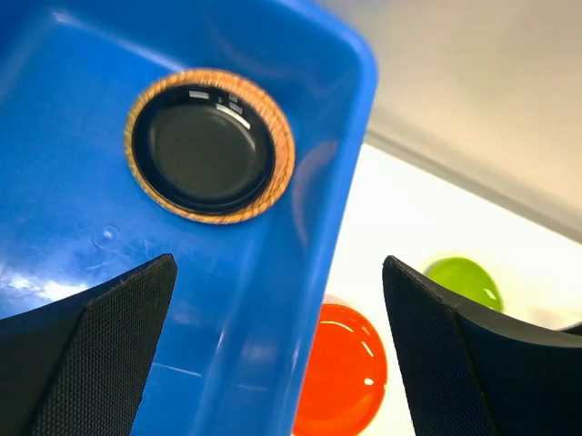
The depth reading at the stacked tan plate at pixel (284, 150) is 41.9 centimetres.
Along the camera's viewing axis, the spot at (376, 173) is 50.6 centimetres out.
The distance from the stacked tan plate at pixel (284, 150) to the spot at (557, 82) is 29.5 centimetres.
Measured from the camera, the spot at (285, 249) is 34.5 centimetres away.
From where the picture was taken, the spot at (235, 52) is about 39.1 centimetres away.
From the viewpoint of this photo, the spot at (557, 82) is 36.5 centimetres away.
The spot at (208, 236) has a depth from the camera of 39.8 centimetres.
